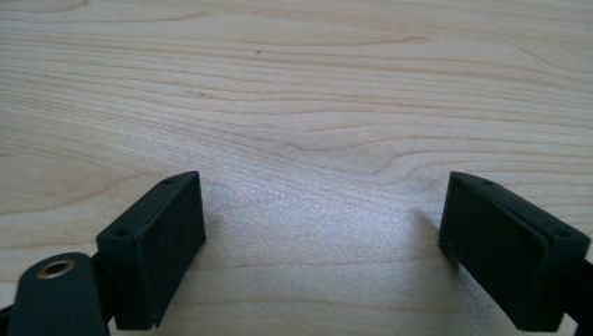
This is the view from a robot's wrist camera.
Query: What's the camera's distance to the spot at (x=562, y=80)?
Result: It's roughly 13.9 cm from the lens.
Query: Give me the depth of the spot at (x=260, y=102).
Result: Roughly 13.2 cm.
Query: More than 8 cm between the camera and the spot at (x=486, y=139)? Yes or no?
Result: yes
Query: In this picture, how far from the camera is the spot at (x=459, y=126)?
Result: Somewhere near 12.7 cm.
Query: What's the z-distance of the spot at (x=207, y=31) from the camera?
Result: The camera is 15.4 cm from the spot at (x=207, y=31).
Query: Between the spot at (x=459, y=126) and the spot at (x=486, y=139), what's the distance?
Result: Somewhere around 1.1 cm.
